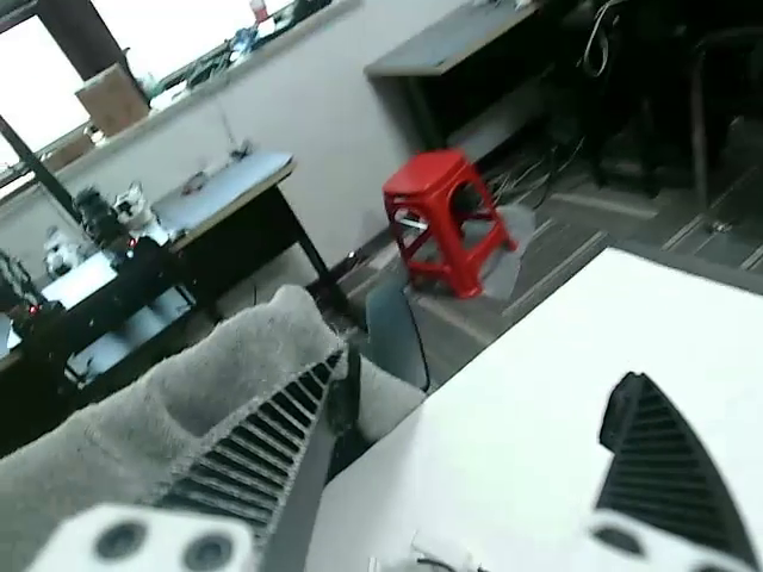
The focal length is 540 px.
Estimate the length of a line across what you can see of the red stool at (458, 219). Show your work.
Real size ≈ 38.5 cm
Endpoints: (401, 250), (491, 202)
Size in the image = √((491 - 401)² + (250 - 202)²) = 102 px
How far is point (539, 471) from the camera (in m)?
0.474
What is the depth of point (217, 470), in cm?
9.1
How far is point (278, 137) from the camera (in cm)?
209.4
